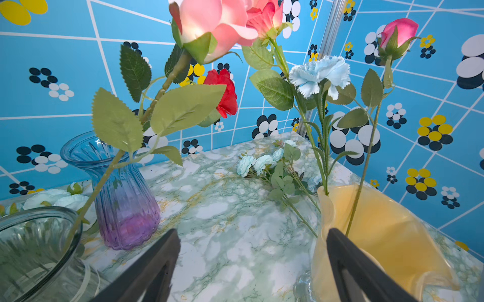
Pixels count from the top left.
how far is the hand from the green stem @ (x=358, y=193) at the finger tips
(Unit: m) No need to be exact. 0.25 m
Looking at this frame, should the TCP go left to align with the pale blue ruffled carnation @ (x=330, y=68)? no
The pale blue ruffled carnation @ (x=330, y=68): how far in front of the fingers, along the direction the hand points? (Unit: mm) 146 mm
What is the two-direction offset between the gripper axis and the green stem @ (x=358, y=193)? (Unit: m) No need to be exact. 0.17 m right, 0.10 m down
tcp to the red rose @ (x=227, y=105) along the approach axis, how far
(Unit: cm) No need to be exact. 21 cm
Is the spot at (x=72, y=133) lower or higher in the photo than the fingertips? higher
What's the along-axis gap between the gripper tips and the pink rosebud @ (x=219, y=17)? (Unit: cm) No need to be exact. 7 cm
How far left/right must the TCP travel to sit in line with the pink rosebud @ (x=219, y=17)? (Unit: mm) 20 mm left
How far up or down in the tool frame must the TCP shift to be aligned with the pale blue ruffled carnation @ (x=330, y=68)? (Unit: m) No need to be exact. 0.07 m up
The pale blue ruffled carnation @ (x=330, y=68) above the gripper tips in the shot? yes
